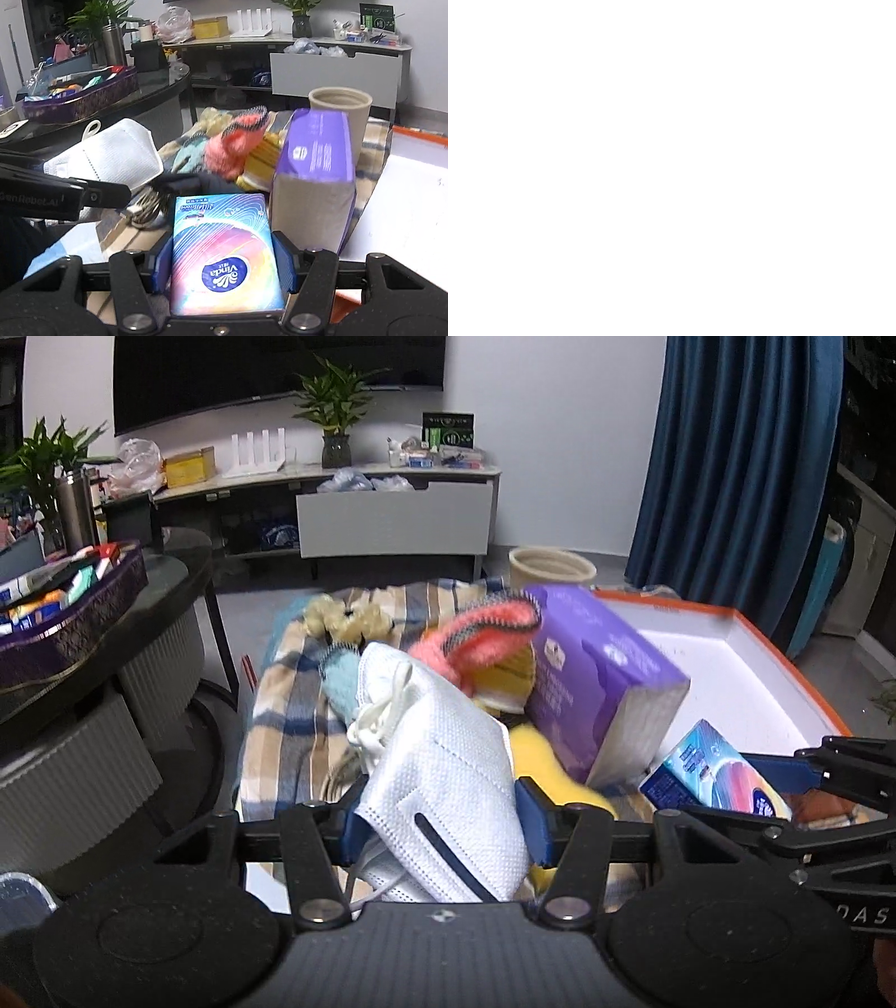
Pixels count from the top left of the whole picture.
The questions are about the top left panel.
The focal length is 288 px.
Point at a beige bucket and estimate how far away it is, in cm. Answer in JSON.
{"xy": [343, 107], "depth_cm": 32.3}
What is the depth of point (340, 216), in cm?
22.5
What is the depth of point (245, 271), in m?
0.113
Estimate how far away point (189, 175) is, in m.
0.324
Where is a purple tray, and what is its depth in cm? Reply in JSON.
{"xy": [84, 103], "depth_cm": 54.8}
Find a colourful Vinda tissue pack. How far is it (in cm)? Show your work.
Location: (225, 254)
Endpoints: (173, 257), (274, 252)
Size in the image = √((274 - 173)² + (257 - 252)²) = 101 px
Physical size ≈ 4.4 cm
Depth = focal length × physical size / size in the image = 288 × 4.4 / 101 = 12.5 cm
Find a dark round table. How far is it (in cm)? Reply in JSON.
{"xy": [150, 99], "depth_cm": 66.3}
